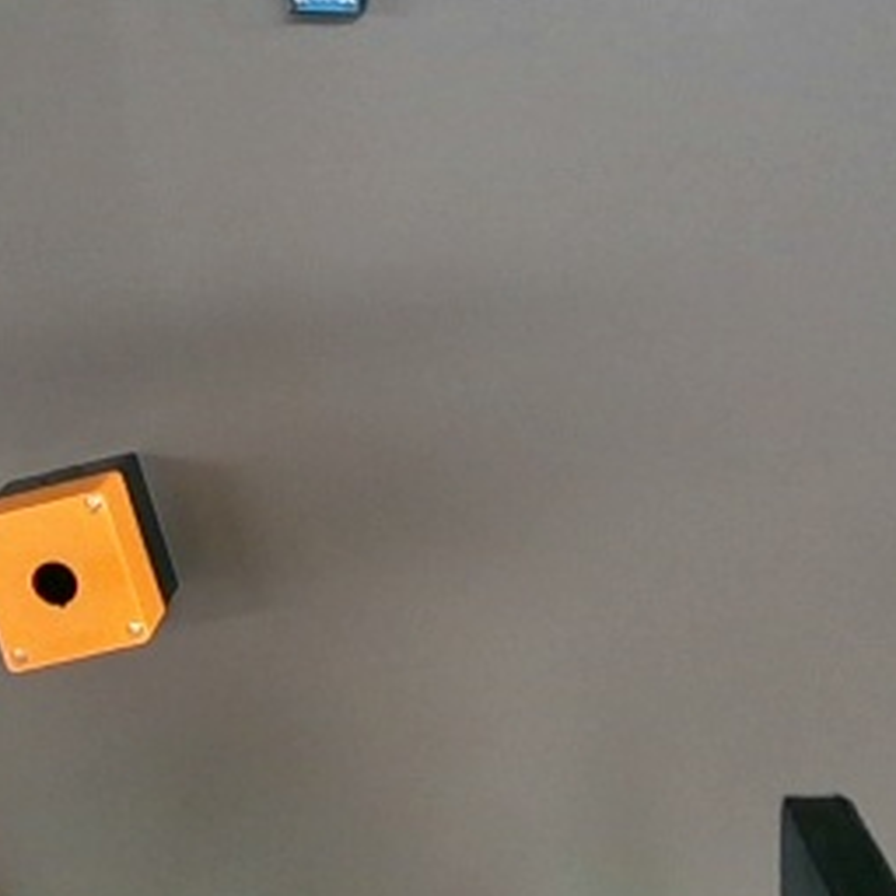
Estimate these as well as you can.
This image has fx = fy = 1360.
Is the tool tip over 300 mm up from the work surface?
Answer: yes
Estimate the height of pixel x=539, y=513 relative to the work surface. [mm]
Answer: about 0 mm
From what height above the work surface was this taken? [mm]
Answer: about 659 mm
